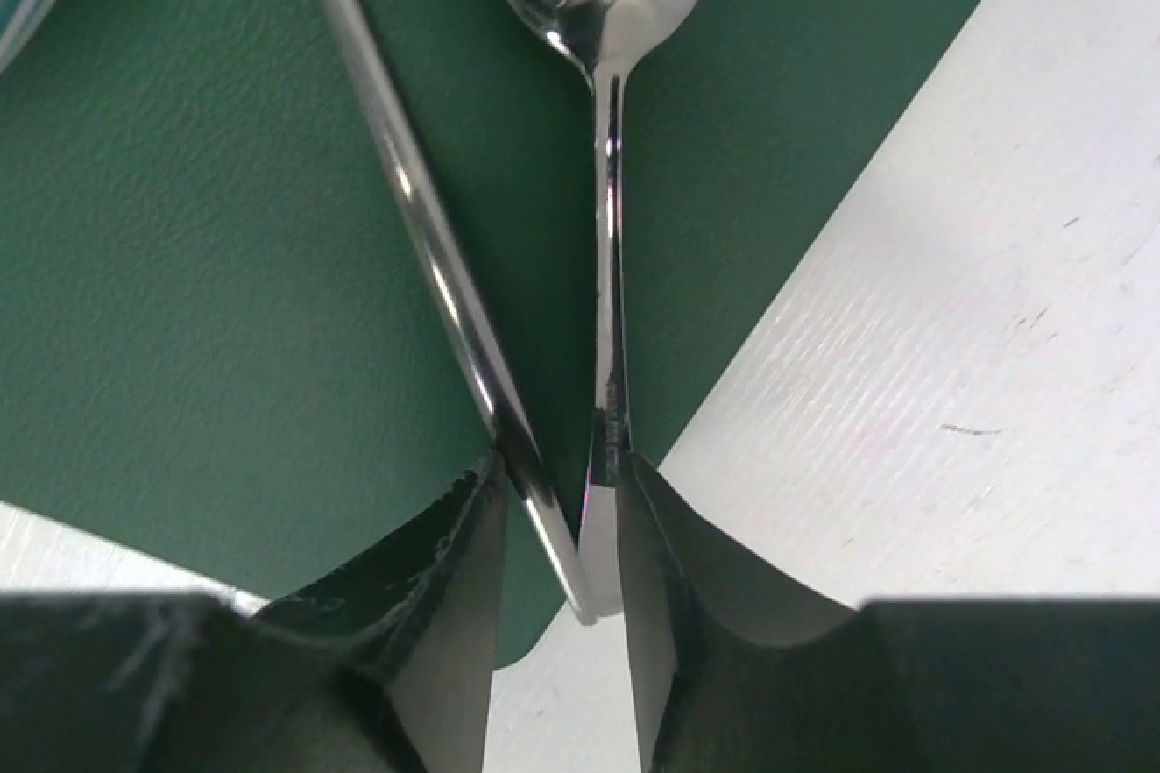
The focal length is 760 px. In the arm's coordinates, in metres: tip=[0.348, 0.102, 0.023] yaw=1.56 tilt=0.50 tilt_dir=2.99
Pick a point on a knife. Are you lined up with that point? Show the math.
Knife: pixel (410, 195)
Where the gripper would land: (559, 453)
Error right in the picture: about -0.025 m
Error up in the picture: about 0.053 m
Picture right, in the arm's axes = (cos(yaw), sin(yaw)) = (cos(1.56), sin(1.56)) = (0.011, 1.000)
Picture up, in the arm's axes = (-sin(yaw), cos(yaw)) = (-1.000, 0.011)
Move = error right * picture right + error up * picture up = -0.025 * (0.011, 1.000) + 0.053 * (-1.000, 0.011) = (-0.053, -0.024) m
Target = tip + move = (0.348, 0.102) + (-0.053, -0.024) = (0.295, 0.078) m
Distance to move = sqrt((-0.053)^2 + (-0.024)^2) = 0.058 m
Lined up (within 0.02 m)? 0.058 >= 0.02, so no
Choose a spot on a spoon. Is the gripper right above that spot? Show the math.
Spoon: pixel (605, 4)
Where the gripper would land: (559, 453)
Error right in the picture: about 0.007 m
Error up in the picture: about 0.082 m
Picture right, in the arm's axes = (cos(yaw), sin(yaw)) = (cos(1.56), sin(1.56)) = (0.011, 1.000)
Picture up, in the arm's axes = (-sin(yaw), cos(yaw)) = (-1.000, 0.011)
Move = error right * picture right + error up * picture up = 0.007 * (0.011, 1.000) + 0.082 * (-1.000, 0.011) = (-0.082, 0.008) m
Target = tip + move = (0.348, 0.102) + (-0.082, 0.008) = (0.266, 0.110) m
Distance to move = sqrt((-0.082)^2 + 0.008^2) = 0.082 m
Lined up (within 0.02 m)? 0.082 >= 0.02, so no
